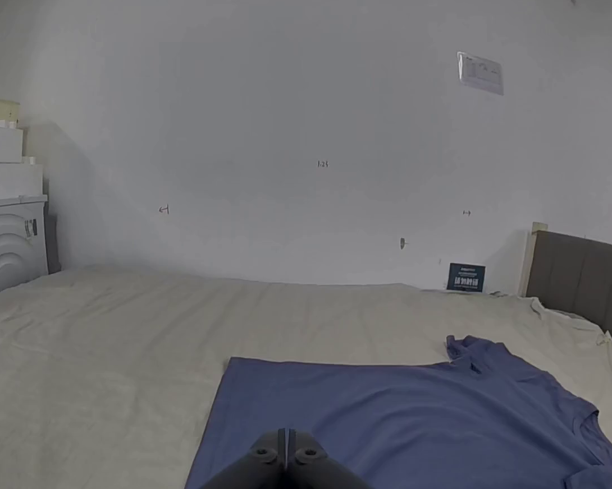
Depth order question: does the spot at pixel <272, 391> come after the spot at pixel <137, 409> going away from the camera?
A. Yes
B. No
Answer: A
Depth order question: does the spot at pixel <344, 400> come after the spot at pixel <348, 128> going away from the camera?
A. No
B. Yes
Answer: A
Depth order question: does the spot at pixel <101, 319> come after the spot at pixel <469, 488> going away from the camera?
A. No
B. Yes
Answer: B
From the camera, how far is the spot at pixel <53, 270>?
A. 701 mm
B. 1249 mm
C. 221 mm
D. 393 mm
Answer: B
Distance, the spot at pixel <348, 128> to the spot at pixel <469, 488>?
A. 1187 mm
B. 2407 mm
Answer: A
